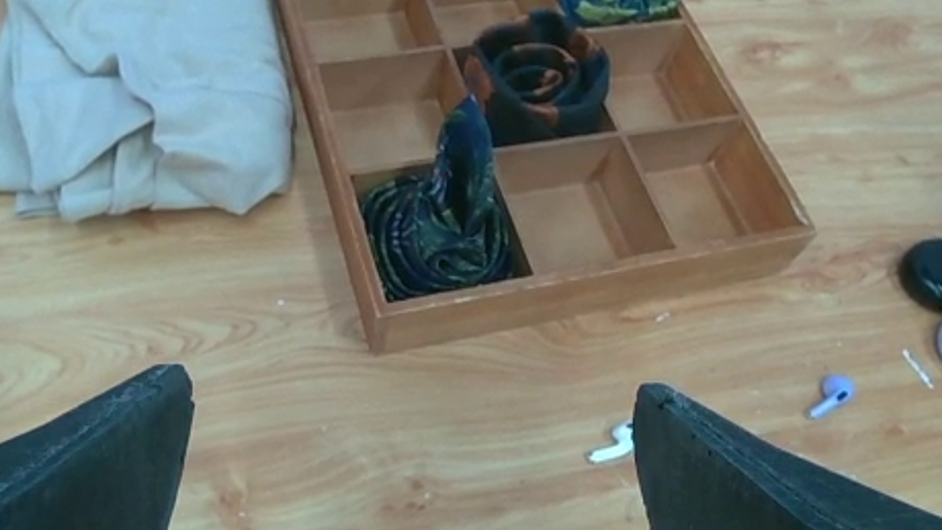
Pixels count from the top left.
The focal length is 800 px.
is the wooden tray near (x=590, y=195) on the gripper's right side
Yep
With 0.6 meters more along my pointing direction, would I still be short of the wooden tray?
Nope
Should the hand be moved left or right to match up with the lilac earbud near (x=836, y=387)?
Right
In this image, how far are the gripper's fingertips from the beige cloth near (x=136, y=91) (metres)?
0.330 meters
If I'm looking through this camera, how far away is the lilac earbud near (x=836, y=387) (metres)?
0.449 meters
